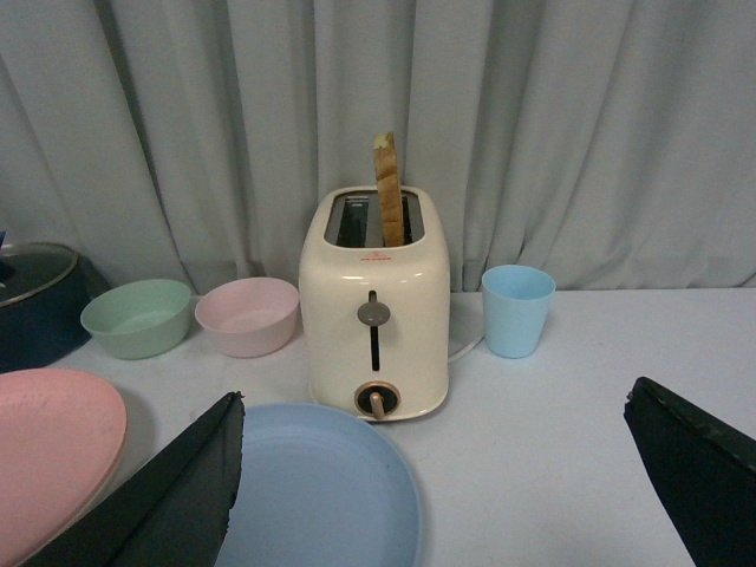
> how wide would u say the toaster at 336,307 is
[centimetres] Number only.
12.2
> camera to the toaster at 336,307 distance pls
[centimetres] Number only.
37.2
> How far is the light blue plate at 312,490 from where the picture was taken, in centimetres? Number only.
37.5
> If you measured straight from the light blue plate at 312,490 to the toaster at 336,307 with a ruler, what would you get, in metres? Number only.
0.148
